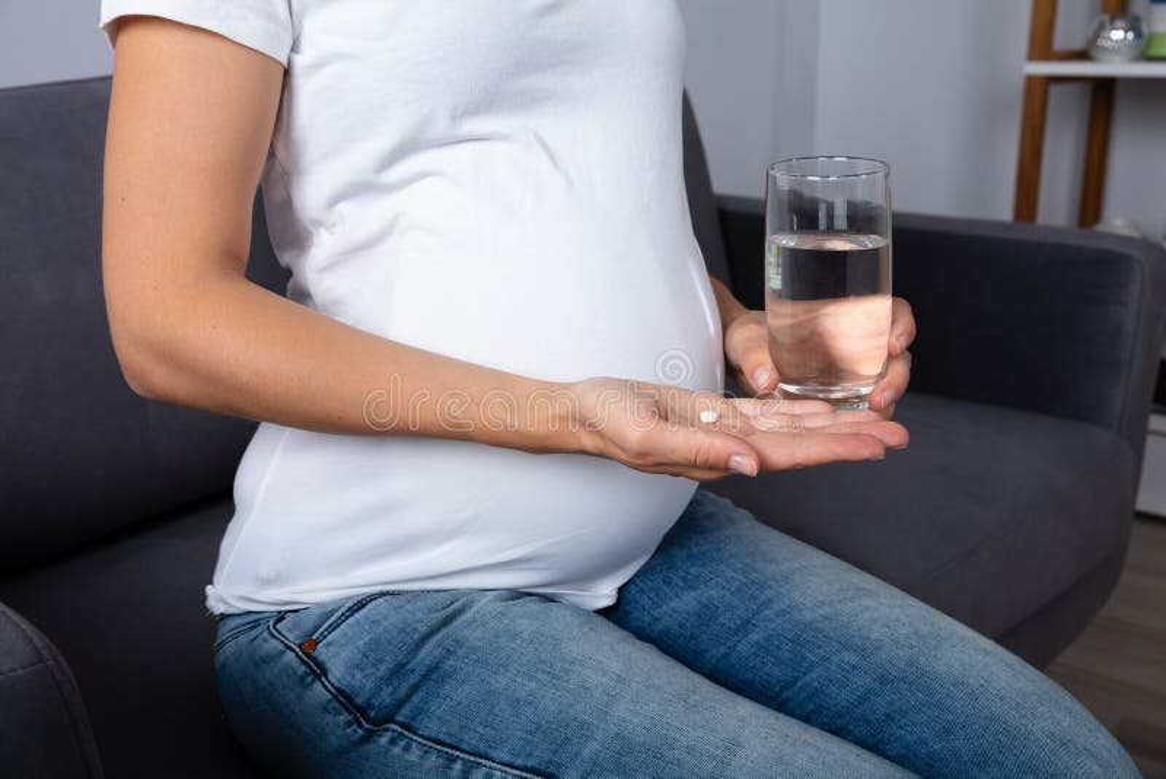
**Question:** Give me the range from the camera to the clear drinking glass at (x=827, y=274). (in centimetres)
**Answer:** Looks like 110.0 cm.

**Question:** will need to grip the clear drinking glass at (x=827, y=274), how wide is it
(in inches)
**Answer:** Something like 2.8 in.

